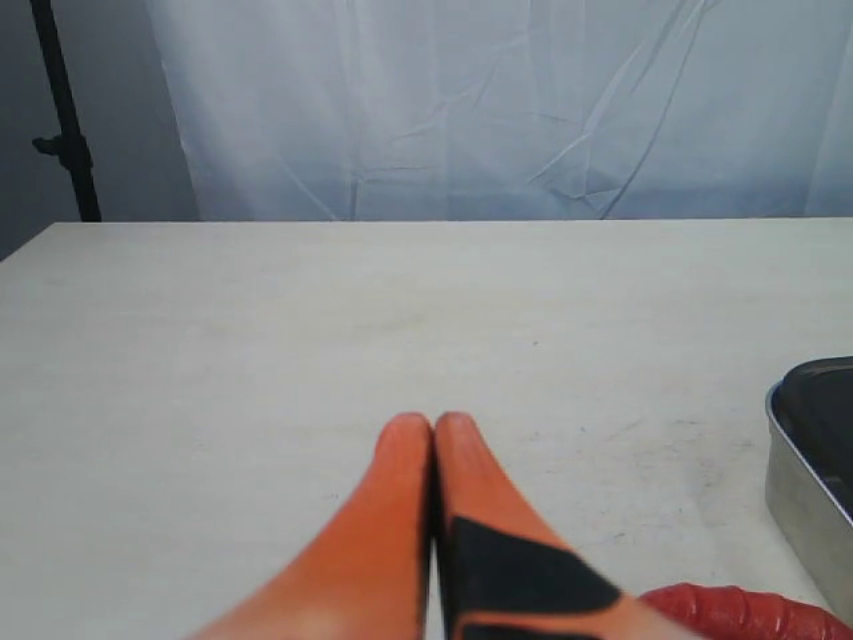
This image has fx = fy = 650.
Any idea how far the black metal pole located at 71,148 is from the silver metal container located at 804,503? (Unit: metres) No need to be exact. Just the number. 0.73
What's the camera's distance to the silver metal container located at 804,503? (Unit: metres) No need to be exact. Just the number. 0.30
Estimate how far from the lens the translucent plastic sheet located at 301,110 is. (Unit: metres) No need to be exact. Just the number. 0.70
